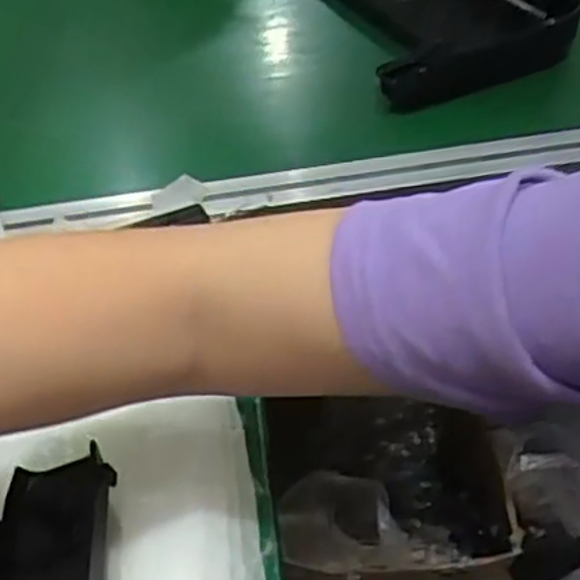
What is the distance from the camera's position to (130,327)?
0.290m

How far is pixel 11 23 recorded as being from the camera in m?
1.052

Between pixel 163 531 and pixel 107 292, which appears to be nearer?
pixel 107 292

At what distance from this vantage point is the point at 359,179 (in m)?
0.565

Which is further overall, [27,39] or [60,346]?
[27,39]

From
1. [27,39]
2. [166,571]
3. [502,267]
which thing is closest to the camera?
[502,267]

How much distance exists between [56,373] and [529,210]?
17.3cm

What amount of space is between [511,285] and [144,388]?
147mm

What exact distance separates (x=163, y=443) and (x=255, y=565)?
0.084 m

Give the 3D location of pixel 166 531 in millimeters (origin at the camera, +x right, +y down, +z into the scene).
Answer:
(-59, 115, 380)

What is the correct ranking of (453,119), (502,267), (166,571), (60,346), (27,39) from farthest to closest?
(27,39) > (453,119) > (166,571) > (60,346) > (502,267)

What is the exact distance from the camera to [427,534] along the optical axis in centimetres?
112.8

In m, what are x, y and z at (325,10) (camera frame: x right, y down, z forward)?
(0.034, -0.268, 0.753)

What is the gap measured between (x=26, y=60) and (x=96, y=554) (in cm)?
85.2

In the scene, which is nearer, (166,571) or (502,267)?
(502,267)

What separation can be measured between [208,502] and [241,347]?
126 millimetres

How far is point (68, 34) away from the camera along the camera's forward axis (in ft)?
3.521

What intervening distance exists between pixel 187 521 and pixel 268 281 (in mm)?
149

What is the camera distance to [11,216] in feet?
1.874

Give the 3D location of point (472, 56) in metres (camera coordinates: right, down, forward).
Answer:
(0.144, -0.184, 0.623)

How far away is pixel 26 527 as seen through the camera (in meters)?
0.374

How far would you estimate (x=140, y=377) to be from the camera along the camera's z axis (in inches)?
11.98

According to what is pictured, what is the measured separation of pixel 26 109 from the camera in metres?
1.095
